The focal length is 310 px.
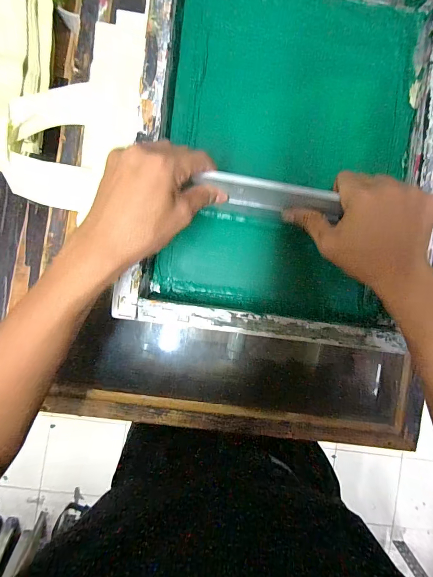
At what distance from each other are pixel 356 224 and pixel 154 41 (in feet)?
0.932

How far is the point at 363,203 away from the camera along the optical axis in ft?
0.819

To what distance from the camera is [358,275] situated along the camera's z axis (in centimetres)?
27.0

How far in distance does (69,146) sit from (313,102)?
0.991ft

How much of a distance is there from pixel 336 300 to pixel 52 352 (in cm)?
28.6

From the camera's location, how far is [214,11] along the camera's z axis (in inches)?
13.58

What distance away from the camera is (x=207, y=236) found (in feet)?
1.193

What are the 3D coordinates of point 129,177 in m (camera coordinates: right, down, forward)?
(-0.065, -0.086, 0.236)

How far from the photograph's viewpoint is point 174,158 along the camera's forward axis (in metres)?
0.237

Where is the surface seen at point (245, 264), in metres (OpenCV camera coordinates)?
(0.036, -0.030, 0.369)

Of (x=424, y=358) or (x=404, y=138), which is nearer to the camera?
(x=424, y=358)

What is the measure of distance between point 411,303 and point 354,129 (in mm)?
233

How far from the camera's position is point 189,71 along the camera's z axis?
0.353 metres

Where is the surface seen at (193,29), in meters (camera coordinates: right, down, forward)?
(-0.026, -0.306, 0.347)

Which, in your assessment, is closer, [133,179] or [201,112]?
[133,179]

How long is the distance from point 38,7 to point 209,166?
433mm

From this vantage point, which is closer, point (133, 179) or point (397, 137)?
point (133, 179)

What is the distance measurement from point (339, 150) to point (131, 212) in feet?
0.905

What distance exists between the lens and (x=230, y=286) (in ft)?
1.230

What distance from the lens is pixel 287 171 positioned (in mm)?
367

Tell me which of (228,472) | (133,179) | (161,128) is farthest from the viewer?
(228,472)

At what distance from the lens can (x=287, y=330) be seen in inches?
13.52

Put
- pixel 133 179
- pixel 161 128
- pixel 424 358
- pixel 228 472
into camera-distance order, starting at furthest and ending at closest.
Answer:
pixel 228 472, pixel 161 128, pixel 424 358, pixel 133 179
